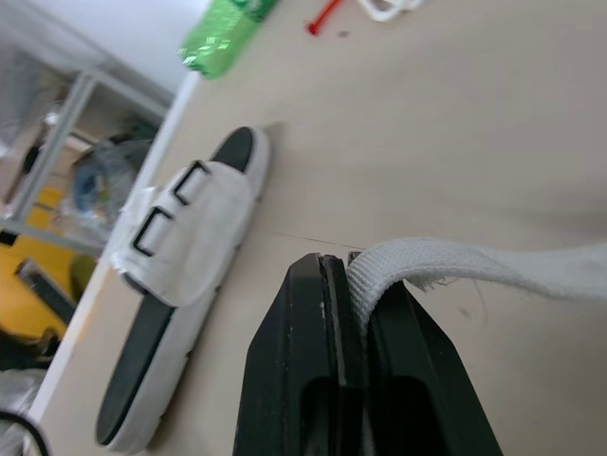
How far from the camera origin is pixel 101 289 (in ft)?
1.653

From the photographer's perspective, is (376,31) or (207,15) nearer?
(376,31)

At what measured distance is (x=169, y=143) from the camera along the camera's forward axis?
1.920ft

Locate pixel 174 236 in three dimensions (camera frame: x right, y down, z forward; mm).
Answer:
(-85, 4, 244)

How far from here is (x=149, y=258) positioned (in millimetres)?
234

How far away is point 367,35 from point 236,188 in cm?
14.1

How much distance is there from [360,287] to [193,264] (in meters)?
0.206

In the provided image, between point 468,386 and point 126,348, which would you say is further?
point 126,348

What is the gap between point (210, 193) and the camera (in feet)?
0.852

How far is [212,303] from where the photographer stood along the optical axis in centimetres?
27.4

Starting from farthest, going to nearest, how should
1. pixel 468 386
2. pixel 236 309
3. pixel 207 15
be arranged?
pixel 207 15
pixel 236 309
pixel 468 386

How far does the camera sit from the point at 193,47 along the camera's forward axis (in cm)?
48.4

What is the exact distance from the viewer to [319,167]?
23.8 cm

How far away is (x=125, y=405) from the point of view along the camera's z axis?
0.804ft

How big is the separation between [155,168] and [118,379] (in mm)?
380

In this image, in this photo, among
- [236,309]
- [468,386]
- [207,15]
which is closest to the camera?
[468,386]

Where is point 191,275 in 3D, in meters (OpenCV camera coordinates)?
(-0.079, 0.031, 0.258)

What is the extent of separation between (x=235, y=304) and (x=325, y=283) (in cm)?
19.1

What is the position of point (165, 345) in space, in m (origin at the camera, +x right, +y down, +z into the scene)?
(-0.095, 0.078, 0.253)

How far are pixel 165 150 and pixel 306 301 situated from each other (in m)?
0.578

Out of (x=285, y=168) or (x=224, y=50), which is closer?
(x=285, y=168)

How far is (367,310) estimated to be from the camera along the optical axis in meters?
0.067
